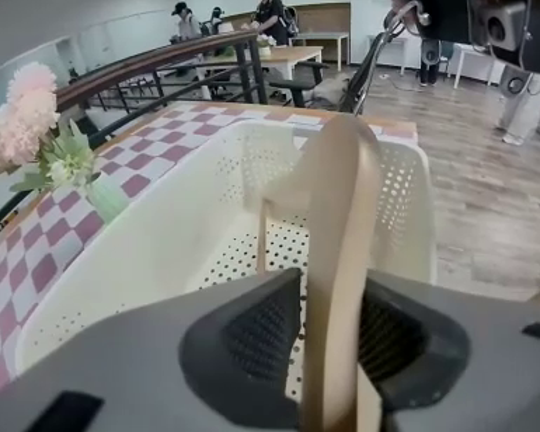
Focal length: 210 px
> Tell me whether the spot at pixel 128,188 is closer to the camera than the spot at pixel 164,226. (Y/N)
N
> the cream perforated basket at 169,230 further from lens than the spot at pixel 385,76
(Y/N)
N
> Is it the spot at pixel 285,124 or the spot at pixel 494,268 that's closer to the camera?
Pretty sure it's the spot at pixel 285,124.
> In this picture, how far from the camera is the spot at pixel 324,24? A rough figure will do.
It's about 307 cm away.
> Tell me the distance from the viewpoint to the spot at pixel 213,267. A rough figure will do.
Maybe 31 cm.
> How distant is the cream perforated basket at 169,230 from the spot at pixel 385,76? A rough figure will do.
The distance is about 415 cm.
